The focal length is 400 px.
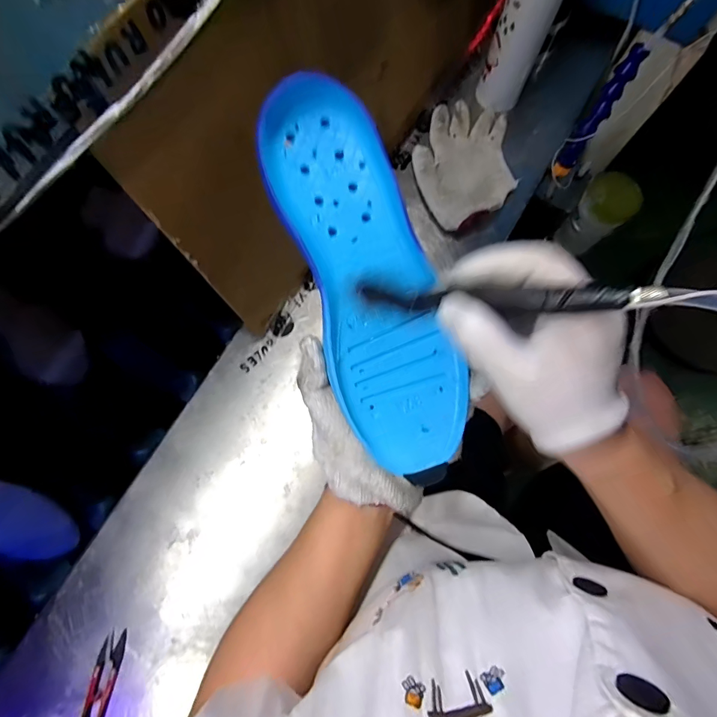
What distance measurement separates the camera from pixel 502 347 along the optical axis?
196 millimetres

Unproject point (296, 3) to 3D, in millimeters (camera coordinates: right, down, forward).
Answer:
(-44, -249, 279)

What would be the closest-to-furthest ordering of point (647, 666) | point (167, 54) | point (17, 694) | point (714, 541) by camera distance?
1. point (647, 666)
2. point (167, 54)
3. point (714, 541)
4. point (17, 694)

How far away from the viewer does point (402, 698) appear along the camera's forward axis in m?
0.18

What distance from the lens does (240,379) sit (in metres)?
0.49

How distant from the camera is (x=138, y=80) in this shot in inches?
8.22

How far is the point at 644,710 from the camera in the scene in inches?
5.79

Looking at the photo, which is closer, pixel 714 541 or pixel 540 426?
pixel 540 426

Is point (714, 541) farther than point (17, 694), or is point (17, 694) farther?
point (17, 694)

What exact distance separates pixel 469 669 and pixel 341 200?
0.27 meters

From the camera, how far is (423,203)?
0.55 metres

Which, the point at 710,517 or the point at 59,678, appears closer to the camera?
the point at 710,517

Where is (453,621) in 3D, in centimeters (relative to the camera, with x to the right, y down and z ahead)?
(5.1, 14.3, 21.5)

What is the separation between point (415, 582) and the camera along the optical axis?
0.25 meters

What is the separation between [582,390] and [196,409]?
0.43m

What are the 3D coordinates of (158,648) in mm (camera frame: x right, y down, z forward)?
(-218, 318, 435)

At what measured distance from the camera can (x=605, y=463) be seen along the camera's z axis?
0.23m

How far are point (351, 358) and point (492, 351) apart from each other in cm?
10.5

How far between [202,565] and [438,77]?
702 mm

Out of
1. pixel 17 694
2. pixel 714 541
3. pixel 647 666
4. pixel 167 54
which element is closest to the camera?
pixel 647 666

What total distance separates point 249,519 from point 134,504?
0.442 feet

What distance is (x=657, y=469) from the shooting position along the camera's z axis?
8.86 inches

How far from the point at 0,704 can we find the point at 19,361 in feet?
1.21
